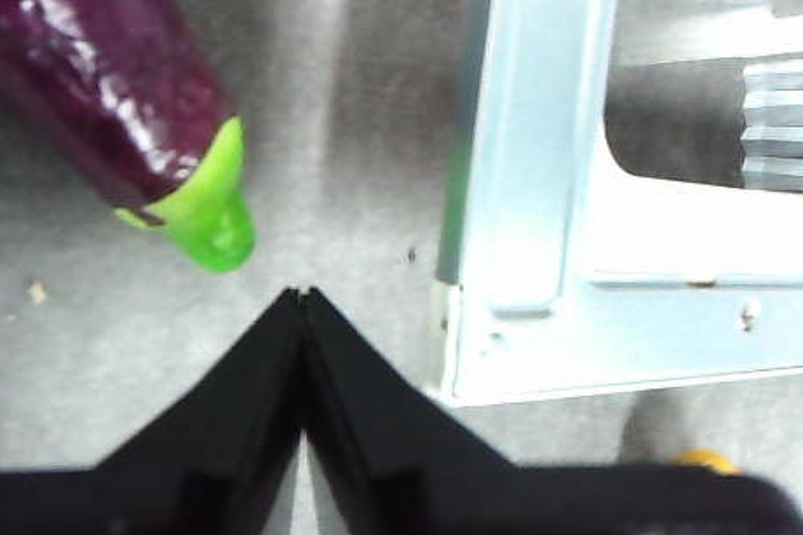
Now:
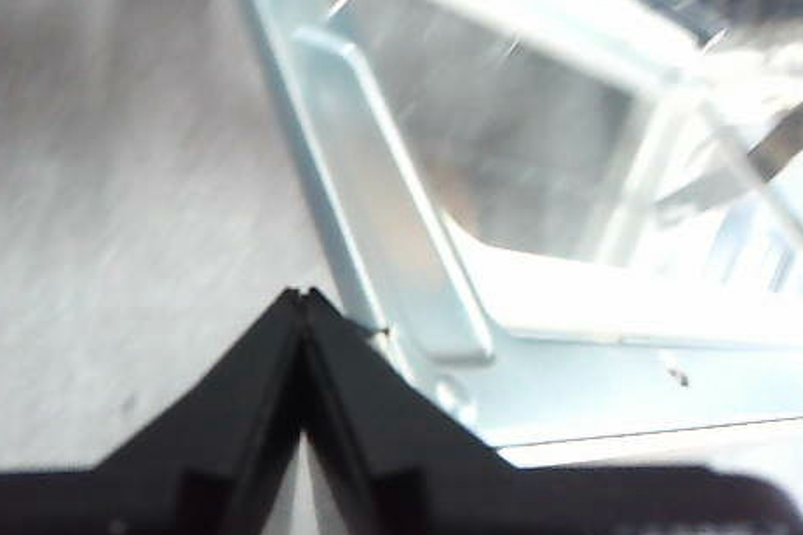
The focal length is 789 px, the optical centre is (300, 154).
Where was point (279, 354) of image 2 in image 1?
on the gripper
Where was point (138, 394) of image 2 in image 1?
[421, 245]
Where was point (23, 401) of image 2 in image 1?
[304, 246]
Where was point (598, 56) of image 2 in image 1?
out of view
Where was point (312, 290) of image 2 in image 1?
on the gripper
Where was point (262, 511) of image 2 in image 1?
on the gripper
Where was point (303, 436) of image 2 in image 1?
on the gripper
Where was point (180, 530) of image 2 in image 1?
on the gripper
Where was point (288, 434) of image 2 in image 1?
on the gripper
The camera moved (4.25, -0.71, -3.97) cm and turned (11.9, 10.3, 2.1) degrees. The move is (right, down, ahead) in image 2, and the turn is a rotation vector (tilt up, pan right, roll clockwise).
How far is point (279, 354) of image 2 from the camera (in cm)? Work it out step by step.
Match in image 1: it moves with the camera, so can't triangulate
Depth: about 10.4 cm
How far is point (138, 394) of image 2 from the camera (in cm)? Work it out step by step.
Match in image 1: (421, 245)
Lens distortion: small
With the camera's turn undone = (421, 245) rotated by (-11.9, -10.3, -2.1) degrees = (286, 414)
Disparity in x = 286 - 138 = 148 px
Pixels from centre = 286 - 300 = -14 px
Depth = (focal length * move right - pixels from centre * move ahead) / disparity = (789 * 4.25 - (-14) * (-3.97)) / 148 = (3353.25 - 55.58) / 148 = 3297.67 / 148 = 22.3 cm
